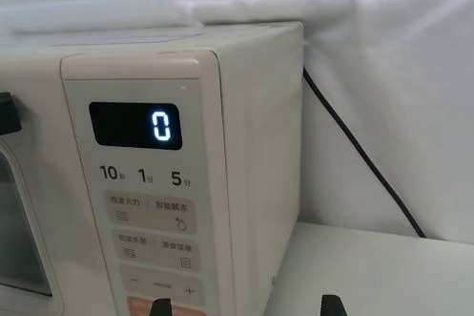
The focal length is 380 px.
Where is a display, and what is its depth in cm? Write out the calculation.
Location: (121, 124)
Endpoints: (134, 146), (135, 103)
Apparent size = √((135 − 134)² + (146 − 103)²) = 43 px
Actual size ≈ 2.3 cm
Distance from the camera = focal length × actual size ÷ apparent size = 380 × 2.3 ÷ 43 = 20.3 cm
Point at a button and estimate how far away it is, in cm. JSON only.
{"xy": [155, 284], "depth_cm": 23.8}
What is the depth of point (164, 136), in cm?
19.0
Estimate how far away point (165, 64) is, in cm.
17.4
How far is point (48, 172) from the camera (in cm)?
22.9
